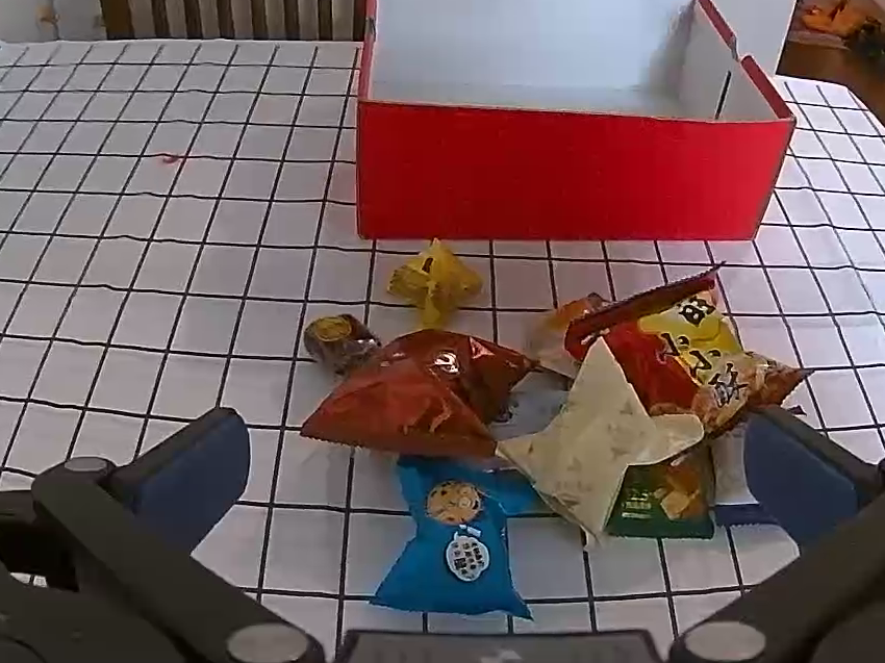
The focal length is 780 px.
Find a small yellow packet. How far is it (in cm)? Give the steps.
Position in the image: (433, 279)
Opposite edges: (410, 259), (457, 308)
Size in pixels = sqrt((457 - 410)**2 + (308 - 259)**2) = 68 px
True size ~ 4.0 cm
Distance = focal length * true size / size in pixels = 780 * 4.0 / 68 = 45.9 cm
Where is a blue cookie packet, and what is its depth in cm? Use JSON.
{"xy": [456, 565], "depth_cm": 31.0}
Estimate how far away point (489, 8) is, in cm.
63.3
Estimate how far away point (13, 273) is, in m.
0.452
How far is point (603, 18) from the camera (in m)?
0.649
